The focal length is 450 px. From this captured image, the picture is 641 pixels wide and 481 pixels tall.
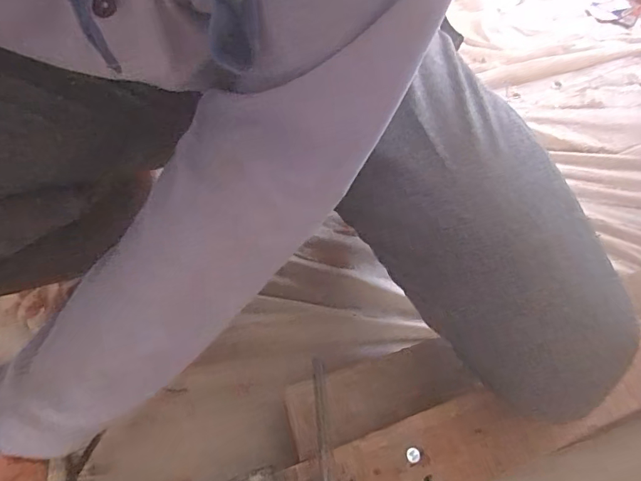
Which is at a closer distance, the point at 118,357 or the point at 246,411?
the point at 118,357

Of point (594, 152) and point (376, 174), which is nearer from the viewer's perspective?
point (376, 174)

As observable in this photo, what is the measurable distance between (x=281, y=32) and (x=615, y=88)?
725 mm

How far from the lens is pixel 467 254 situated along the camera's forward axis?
28.2cm

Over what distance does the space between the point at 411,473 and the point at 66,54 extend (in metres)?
0.32

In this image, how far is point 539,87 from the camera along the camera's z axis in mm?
692

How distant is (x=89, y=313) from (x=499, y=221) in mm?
260

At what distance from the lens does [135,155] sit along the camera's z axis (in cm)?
33.0

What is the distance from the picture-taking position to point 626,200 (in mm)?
570

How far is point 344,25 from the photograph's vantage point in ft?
0.60

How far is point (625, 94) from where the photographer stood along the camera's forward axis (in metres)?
0.68

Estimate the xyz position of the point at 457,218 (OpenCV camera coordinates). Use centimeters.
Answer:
(9.0, -1.5, 28.3)

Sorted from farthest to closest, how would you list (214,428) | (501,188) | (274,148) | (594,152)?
1. (594,152)
2. (214,428)
3. (501,188)
4. (274,148)

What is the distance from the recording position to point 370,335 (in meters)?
0.47

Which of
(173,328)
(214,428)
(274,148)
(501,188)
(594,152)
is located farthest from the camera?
(594,152)

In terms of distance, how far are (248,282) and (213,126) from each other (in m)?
0.10

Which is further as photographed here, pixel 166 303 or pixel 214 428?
pixel 214 428

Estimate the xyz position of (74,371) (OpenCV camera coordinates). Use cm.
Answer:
(-14.5, 7.7, 30.0)

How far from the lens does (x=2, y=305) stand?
20.25 inches

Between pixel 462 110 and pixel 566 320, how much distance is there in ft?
0.50

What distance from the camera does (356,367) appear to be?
417 mm

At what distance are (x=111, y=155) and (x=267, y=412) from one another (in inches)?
10.55

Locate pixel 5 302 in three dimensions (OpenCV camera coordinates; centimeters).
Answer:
(-31.9, 6.0, 51.5)
